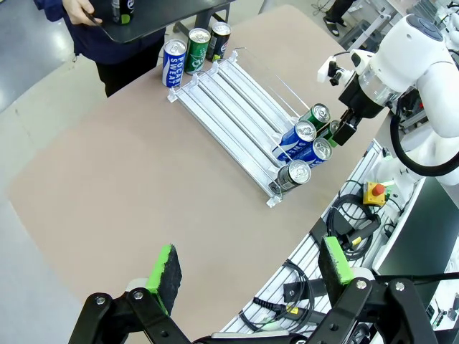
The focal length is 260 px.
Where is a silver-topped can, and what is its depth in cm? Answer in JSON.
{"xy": [294, 175], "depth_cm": 52.1}
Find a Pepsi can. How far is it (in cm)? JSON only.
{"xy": [300, 136], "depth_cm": 53.0}
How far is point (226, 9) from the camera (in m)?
1.562
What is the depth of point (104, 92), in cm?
151.4
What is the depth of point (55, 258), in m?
0.467
